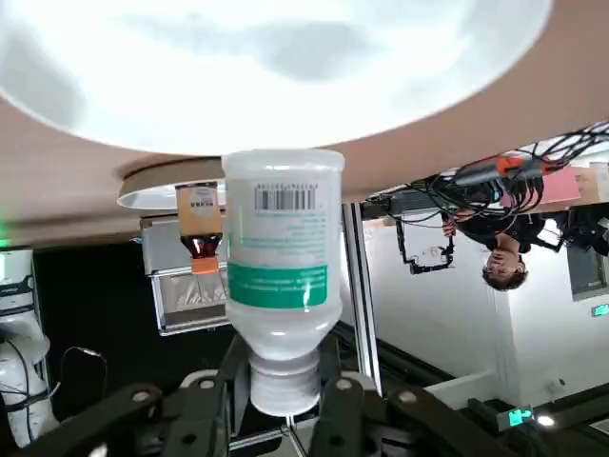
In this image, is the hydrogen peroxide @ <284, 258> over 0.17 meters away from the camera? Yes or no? No.
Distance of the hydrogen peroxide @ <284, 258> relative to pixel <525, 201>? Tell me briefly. The estimated distance from the hydrogen peroxide @ <284, 258> to pixel <525, 201> is 0.677 meters.
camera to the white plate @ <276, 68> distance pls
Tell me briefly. The camera sees the white plate @ <276, 68> at a depth of 0.159 meters.
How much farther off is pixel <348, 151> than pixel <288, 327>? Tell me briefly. Compared with pixel <288, 327>, pixel <348, 151> is farther from the lens by 0.252 meters.
